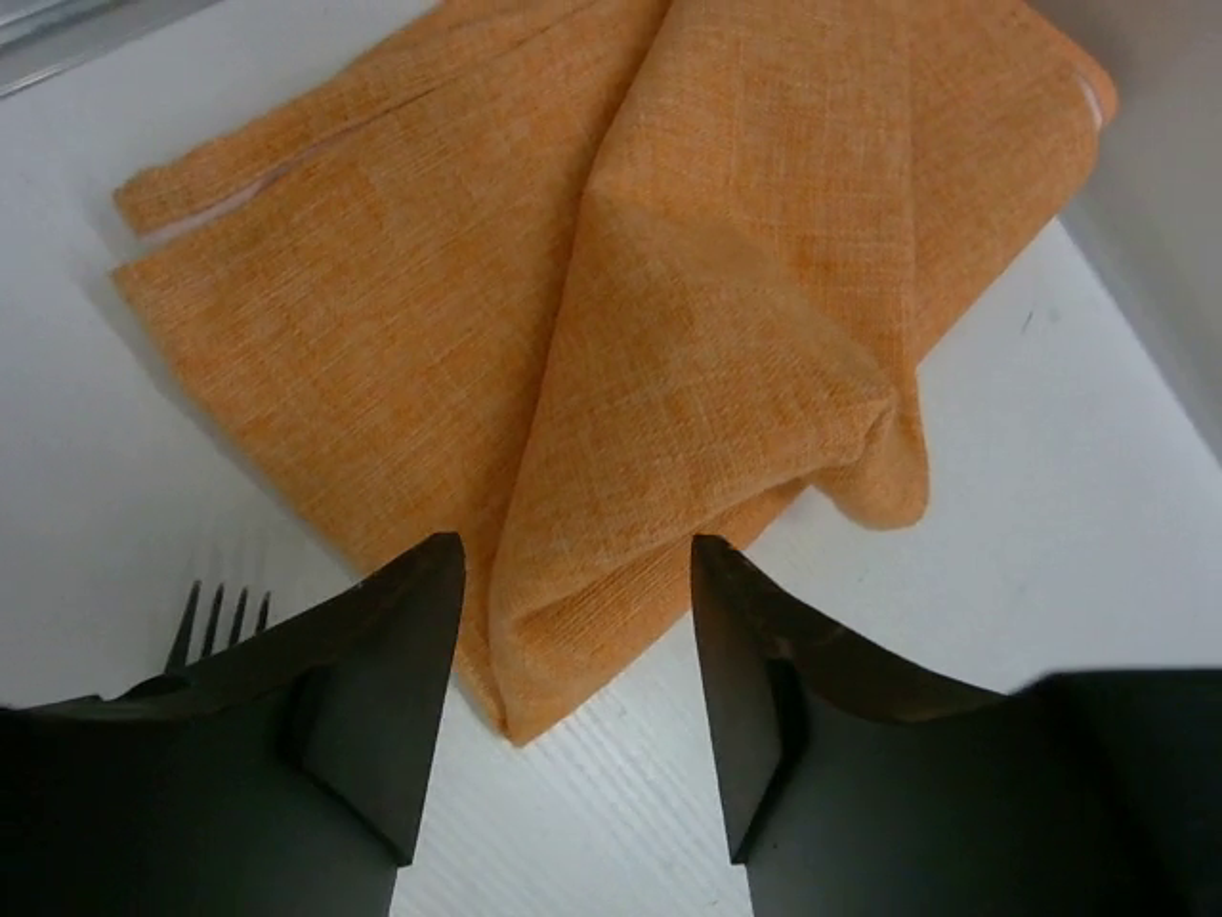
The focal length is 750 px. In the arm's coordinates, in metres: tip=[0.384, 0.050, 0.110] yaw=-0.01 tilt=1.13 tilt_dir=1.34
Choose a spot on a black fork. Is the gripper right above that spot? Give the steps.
Black fork: pixel (176, 650)
Going straight down, the gripper lands at: (504, 568)
Error right in the image ≈ -0.081 m
Error up in the image ≈ -0.021 m
Image right, in the arm's axes = (cos(yaw), sin(yaw)) = (cos(-0.01), sin(-0.01)) = (1.000, -0.010)
Image up, in the arm's axes = (-sin(yaw), cos(yaw)) = (0.010, 1.000)
Move = error right × image right + error up × image up = -0.081 × (1.000, -0.010) + (-0.021) × (0.010, 1.000) = (-0.081, -0.020) m
Target = tip + move = (0.384, 0.050) + (-0.081, -0.020) = (0.303, 0.030) m
Length of the move = √((-0.081)² + (-0.020)²) = 0.083 m
Lined up (within 0.02 m)? 0.083 ≥ 0.02, so no
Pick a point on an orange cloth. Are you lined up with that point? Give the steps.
Orange cloth: pixel (587, 277)
Going straight down, the gripper lands at: (504, 568)
Error right in the image ≈ 0.024 m
Error up in the image ≈ 0.089 m
Image right, in the arm's axes = (cos(yaw), sin(yaw)) = (cos(-0.01), sin(-0.01)) = (1.000, -0.010)
Image up, in the arm's axes = (-sin(yaw), cos(yaw)) = (0.010, 1.000)
Move = error right × image right + error up × image up = 0.024 × (1.000, -0.010) + 0.089 × (0.010, 1.000) = (0.025, 0.089) m
Target = tip + move = (0.384, 0.050) + (0.025, 0.089) = (0.409, 0.139) m
Length of the move = √(0.025² + 0.089²) = 0.092 m
Lined up (within 0.02 m)? 0.092 ≥ 0.02, so no
